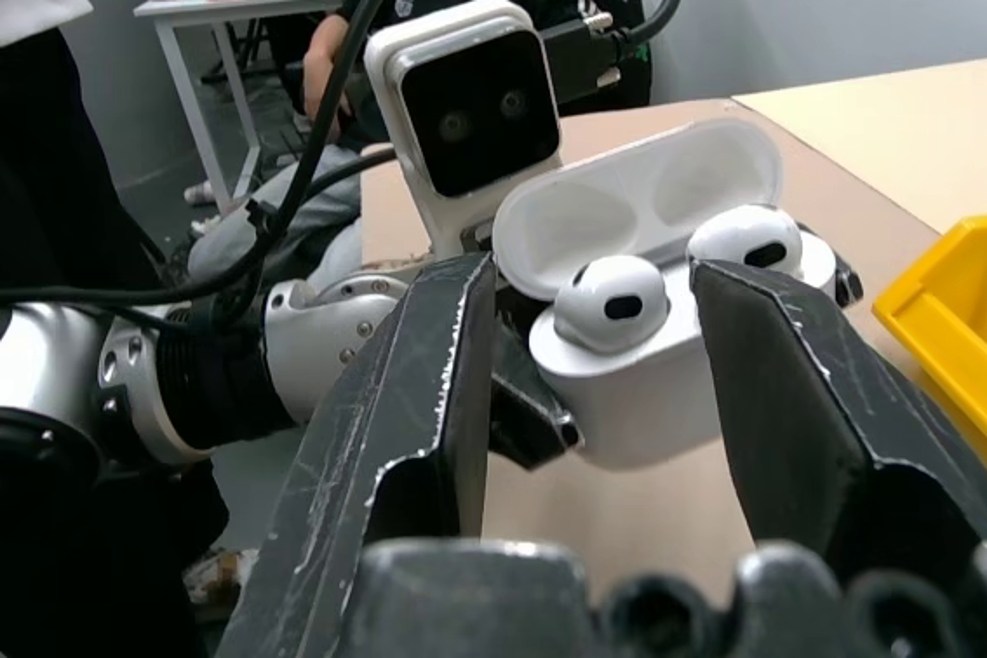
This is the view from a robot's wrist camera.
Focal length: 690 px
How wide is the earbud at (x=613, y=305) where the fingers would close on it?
1.0 inches.

